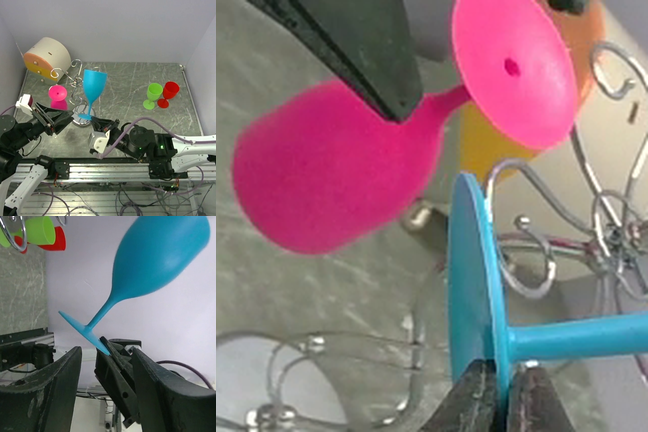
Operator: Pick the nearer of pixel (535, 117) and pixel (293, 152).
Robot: pixel (535, 117)
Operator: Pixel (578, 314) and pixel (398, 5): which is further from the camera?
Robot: pixel (578, 314)
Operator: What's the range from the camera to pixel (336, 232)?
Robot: 41.1cm
